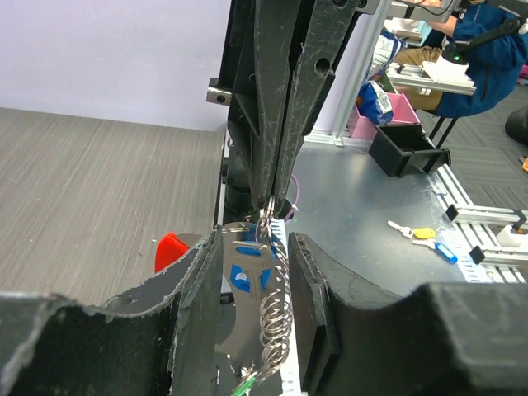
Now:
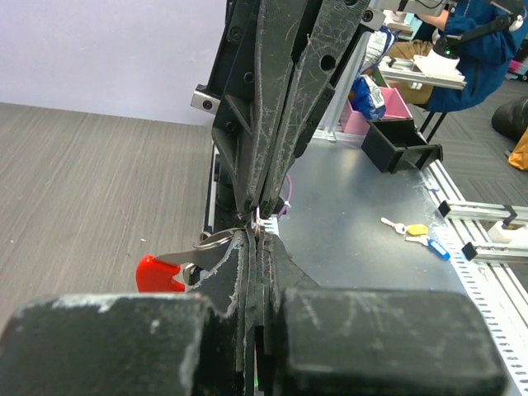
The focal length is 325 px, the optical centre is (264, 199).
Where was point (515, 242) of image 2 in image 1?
[523, 246]
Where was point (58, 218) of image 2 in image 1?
[73, 219]
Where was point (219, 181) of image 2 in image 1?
[227, 184]
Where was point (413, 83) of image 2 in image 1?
[422, 89]
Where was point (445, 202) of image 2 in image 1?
[452, 206]
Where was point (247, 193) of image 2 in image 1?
moved
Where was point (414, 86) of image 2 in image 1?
[423, 91]
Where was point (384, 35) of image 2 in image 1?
[391, 41]
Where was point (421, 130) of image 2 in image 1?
[431, 136]
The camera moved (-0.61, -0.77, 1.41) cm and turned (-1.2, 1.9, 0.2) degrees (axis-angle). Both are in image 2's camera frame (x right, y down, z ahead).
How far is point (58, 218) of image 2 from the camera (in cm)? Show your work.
Same point in image 1: (73, 219)
Lens distortion: small
Without the rotation = (73, 219) rotated by (1.2, -1.9, -0.2) degrees = (58, 213)
Shift in y = 213 − 218 = -5 px, too small to triangulate
Depth ≈ 53.5 cm
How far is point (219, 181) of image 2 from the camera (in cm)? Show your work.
Same point in image 1: (227, 184)
Lens distortion: small
Without the rotation = (227, 184) rotated by (1.2, -1.9, -0.2) degrees = (216, 177)
Shift in y = 177 − 181 = -4 px, too small to triangulate
Depth ≈ 54.0 cm
